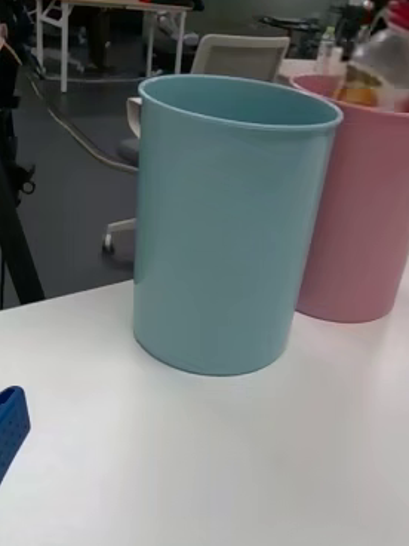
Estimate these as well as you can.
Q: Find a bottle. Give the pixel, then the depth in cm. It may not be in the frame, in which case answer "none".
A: (378, 61), 49 cm
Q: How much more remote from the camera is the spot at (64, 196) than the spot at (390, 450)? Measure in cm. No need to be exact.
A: 240 cm behind.
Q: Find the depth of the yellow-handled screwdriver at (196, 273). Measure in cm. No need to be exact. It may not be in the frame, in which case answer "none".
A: none
